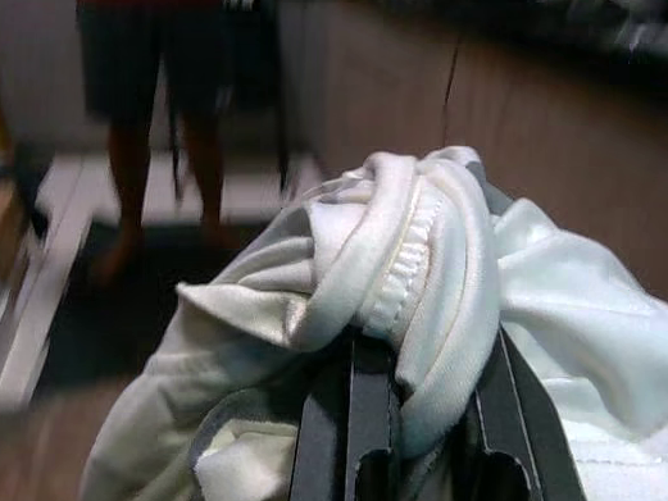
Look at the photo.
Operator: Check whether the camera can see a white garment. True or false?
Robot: true
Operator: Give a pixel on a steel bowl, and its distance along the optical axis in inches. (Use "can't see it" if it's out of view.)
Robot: can't see it
